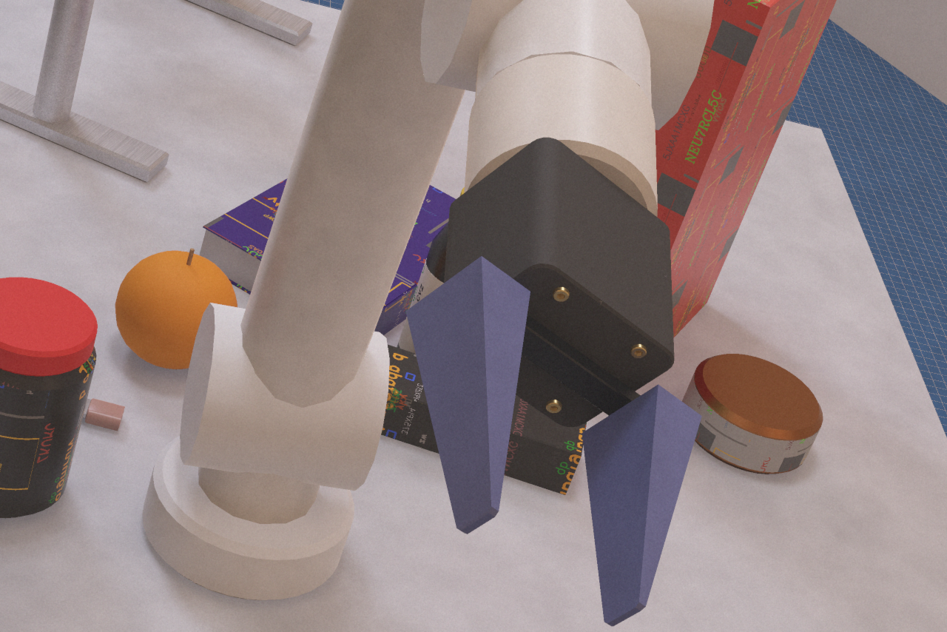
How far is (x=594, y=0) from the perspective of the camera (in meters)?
0.708

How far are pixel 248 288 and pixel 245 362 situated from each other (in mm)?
284

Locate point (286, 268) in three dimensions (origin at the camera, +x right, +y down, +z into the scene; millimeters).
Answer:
(-86, -22, 933)

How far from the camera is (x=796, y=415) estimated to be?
1.256 metres

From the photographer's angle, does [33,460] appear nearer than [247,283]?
Yes

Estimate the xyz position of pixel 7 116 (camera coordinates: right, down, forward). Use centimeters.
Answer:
(-30.4, -13.0, 133.1)

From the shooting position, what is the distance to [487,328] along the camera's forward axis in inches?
22.92

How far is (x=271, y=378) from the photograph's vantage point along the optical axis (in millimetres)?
971

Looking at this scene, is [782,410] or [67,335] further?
[782,410]

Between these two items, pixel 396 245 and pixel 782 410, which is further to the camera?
pixel 782 410

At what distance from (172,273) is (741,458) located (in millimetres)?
366

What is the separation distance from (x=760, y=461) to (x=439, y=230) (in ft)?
0.853

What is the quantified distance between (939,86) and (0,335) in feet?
11.158

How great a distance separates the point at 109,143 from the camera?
1.329 metres

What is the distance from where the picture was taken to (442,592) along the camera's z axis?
1.075 metres

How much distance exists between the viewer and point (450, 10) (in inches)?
29.06

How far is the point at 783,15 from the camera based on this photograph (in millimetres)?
1157
